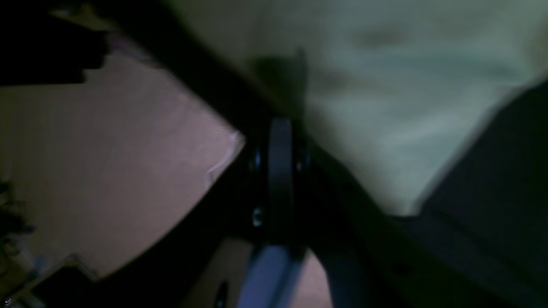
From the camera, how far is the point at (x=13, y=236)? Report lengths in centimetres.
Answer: approximately 148.4 cm
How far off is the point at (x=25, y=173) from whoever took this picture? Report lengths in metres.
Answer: approximately 1.347 m
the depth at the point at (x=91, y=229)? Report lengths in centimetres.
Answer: approximately 135.3 cm
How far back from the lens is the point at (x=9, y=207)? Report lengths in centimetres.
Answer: approximately 145.4 cm
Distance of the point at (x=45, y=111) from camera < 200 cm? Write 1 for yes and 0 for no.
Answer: 1
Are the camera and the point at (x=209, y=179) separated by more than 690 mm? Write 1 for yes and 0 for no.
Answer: 1
